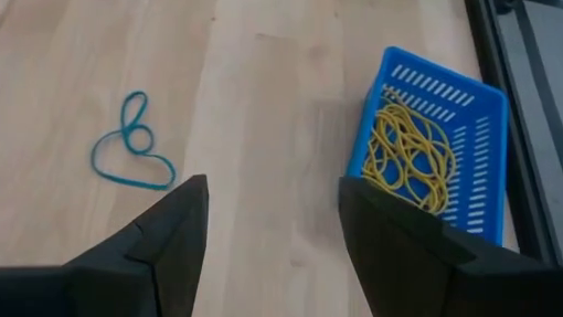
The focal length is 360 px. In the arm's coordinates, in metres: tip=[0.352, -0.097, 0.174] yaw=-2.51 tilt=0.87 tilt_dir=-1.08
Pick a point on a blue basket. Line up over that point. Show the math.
Blue basket: at (461, 104)
Going straight down, the gripper lands at: (213, 269)
Error right in the picture ≈ 0.219 m
Error up in the picture ≈ 0.141 m
Picture right, in the arm's axes = (cos(yaw), sin(yaw)) = (cos(-2.51), sin(-2.51)) = (-0.807, -0.590)
Picture up, in the arm's axes = (-sin(yaw), cos(yaw)) = (0.590, -0.807)
Move = error right × picture right + error up × picture up = 0.219 × (-0.807, -0.590) + 0.141 × (0.590, -0.807) = (-0.094, -0.243) m
Target = tip + move = (0.352, -0.097) + (-0.094, -0.243) = (0.258, -0.340) m
Length of the move = √((-0.094)² + (-0.243)²) = 0.261 m
Lined up before the move (within 0.02 m)? 0.261 ≥ 0.02, so no
